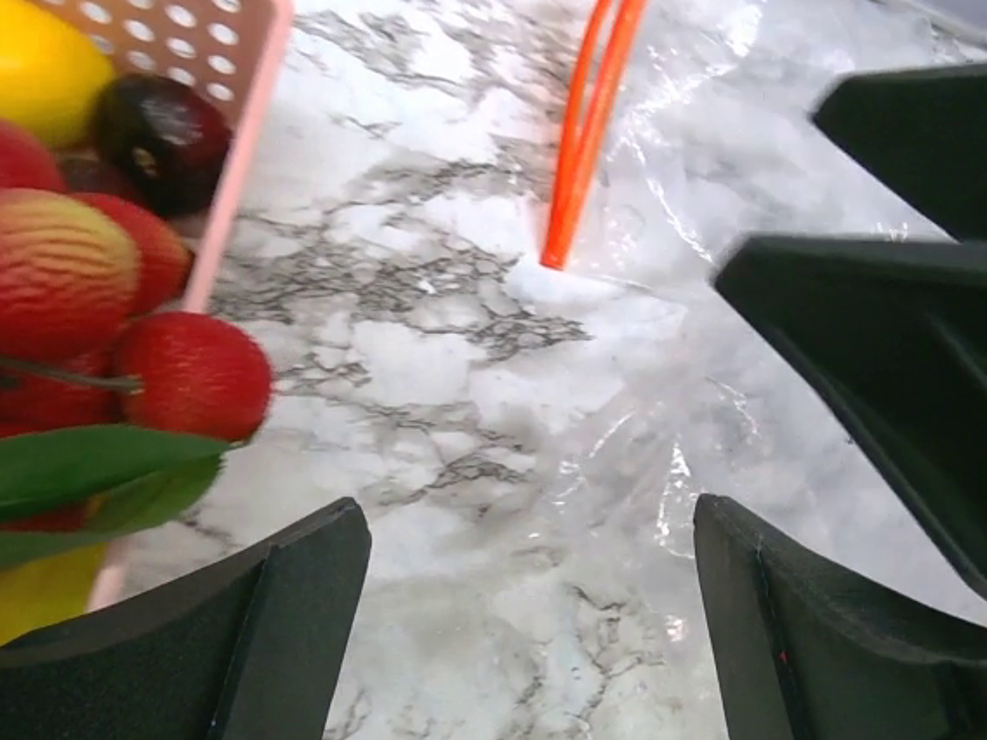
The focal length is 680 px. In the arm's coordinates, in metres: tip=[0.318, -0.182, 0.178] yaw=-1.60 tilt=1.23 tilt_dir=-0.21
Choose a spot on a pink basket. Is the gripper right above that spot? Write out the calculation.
Pink basket: pixel (221, 47)
Spot straight below the gripper: (373, 576)
Offset right in the image: about -0.086 m
Offset up in the image: about 0.192 m
Image right, in the arm's axes = (cos(yaw), sin(yaw)) = (cos(-1.60), sin(-1.60)) = (-0.029, -1.000)
Image up, in the arm's axes = (-sin(yaw), cos(yaw)) = (1.000, -0.029)
Move = offset right * image right + offset up * image up = -0.086 * (-0.029, -1.000) + 0.192 * (1.000, -0.029) = (0.194, 0.080) m
Target = tip + move = (0.318, -0.182) + (0.194, 0.080) = (0.512, -0.102) m
Distance to move = sqrt(0.194^2 + 0.080^2) = 0.210 m
Lined up (within 0.02 m)? 0.210 >= 0.02, so no
